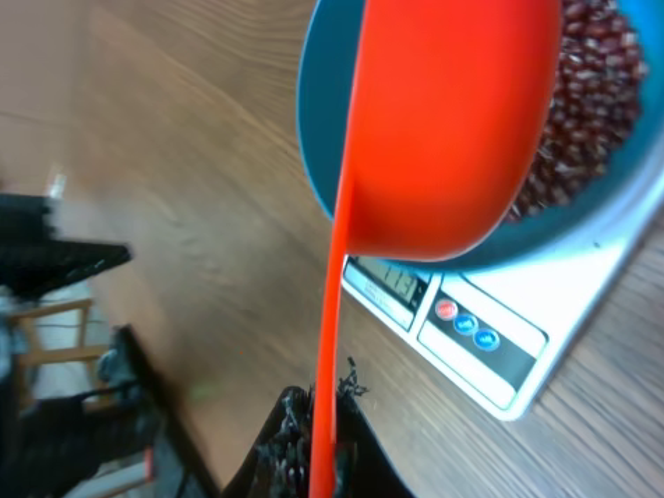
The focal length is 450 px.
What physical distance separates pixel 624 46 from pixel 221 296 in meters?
0.398

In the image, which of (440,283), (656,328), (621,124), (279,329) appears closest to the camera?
(621,124)

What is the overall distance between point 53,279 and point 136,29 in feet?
1.648

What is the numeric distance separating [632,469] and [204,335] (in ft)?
1.311

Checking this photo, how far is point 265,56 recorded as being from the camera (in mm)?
418

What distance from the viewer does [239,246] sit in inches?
17.67

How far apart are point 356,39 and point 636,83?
13.1 cm

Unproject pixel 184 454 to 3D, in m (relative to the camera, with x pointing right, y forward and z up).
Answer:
(-0.163, 0.498, -0.227)

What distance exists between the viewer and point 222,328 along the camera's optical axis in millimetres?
473

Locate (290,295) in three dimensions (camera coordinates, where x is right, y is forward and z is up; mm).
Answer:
(-36, 396, -40)

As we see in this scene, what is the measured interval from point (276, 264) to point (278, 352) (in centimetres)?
7.9

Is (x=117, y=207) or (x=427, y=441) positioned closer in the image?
(x=427, y=441)

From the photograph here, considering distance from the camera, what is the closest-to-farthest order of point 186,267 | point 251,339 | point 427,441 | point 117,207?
point 427,441, point 251,339, point 186,267, point 117,207

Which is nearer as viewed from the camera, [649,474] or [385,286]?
[649,474]

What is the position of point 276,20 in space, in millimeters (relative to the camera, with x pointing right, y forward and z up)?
(-50, 406, 207)

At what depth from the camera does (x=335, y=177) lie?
231 mm

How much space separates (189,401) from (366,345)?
0.946 feet

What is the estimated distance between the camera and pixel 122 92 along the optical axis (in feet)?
2.155

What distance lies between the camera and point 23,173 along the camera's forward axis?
0.807 meters

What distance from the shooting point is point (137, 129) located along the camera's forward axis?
2.029 ft

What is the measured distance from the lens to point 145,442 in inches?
20.31

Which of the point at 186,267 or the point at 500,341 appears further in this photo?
the point at 186,267

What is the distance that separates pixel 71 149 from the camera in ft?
2.696
